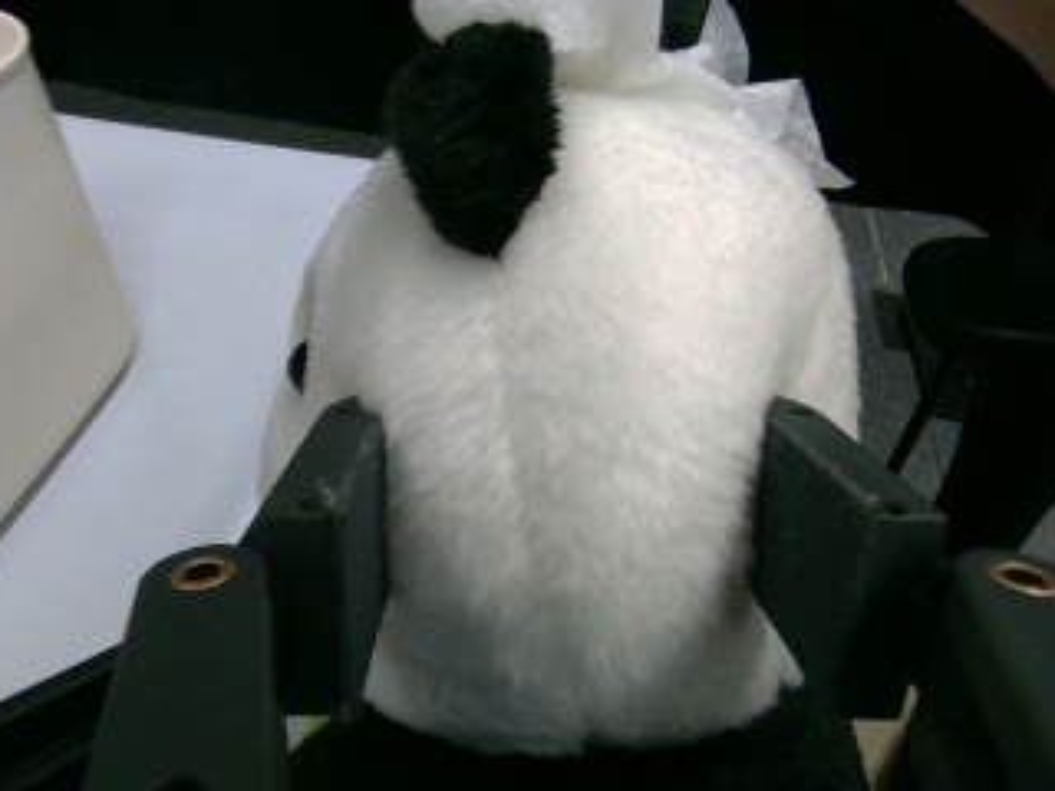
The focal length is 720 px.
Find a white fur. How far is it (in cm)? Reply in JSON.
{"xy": [572, 370], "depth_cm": 8.9}
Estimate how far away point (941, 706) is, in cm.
6.2
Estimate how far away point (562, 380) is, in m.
0.089
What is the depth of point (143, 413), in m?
0.322
